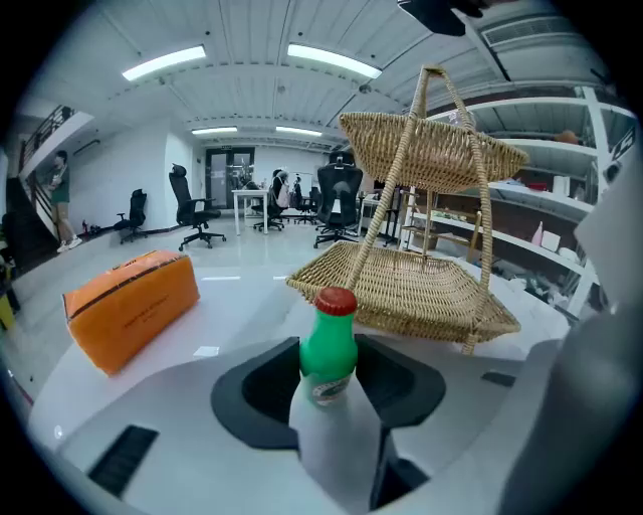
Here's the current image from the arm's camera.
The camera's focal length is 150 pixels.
**Question:** Please tell me the depth of the surface at (256, 127) as seen from the camera. Use metres. Leave out the unit.
**Answer:** 3.26

**Question:** Less than 0.05 metres from the camera: is that where the surface at (231, 364) is?
**Answer:** No

**Question:** Range to the surface at (293, 124) in metres? Leave out the unit.
**Answer:** 3.22

**Question:** How much more depth does the surface at (233, 222) have than the surface at (308, 271) in metres? Leave out the unit.
**Answer:** 3.41

**Question:** So how far is the surface at (233, 222) from the surface at (250, 135) in metres? Leave out the unit.
**Answer:** 2.65

